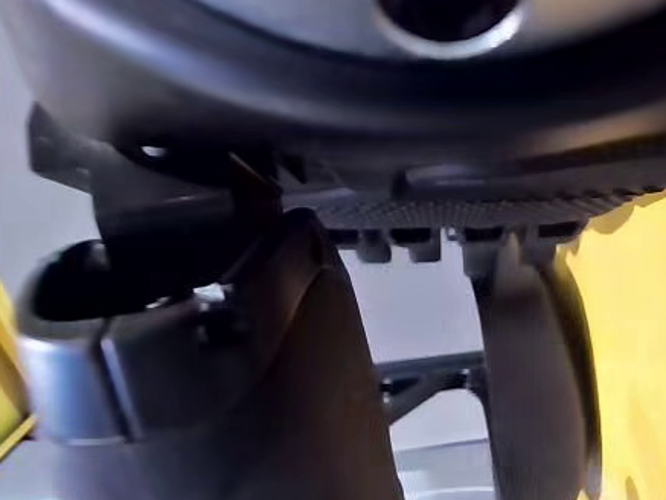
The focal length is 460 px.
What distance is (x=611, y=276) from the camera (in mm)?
125

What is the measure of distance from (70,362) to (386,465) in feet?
0.183

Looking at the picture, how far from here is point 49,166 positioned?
0.247ft

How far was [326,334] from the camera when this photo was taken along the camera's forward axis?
0.070 meters

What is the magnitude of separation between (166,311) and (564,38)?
0.050 meters

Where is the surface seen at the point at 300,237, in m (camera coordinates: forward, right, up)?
(0.068, -0.004, 0.002)

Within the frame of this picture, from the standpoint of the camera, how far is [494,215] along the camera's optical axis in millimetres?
75

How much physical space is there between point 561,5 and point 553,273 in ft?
0.534

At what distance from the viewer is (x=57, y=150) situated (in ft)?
0.240

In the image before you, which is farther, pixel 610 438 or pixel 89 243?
pixel 610 438

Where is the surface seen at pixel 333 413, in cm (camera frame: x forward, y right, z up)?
(6.8, 0.0, -2.5)

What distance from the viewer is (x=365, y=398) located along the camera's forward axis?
0.078 metres

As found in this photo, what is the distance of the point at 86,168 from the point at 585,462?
197mm

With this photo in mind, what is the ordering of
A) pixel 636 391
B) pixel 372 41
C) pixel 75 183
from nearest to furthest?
pixel 372 41
pixel 75 183
pixel 636 391

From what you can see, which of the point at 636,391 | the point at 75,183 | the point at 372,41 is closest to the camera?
the point at 372,41

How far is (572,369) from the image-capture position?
16.5 centimetres

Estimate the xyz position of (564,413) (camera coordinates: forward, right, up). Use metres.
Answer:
(0.165, 0.091, -0.064)

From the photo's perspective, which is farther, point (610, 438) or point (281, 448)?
point (610, 438)

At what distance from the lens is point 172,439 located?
0.051 meters

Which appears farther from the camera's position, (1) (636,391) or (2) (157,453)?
(1) (636,391)

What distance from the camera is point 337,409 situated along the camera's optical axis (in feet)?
0.227

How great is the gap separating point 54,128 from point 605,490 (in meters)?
0.198
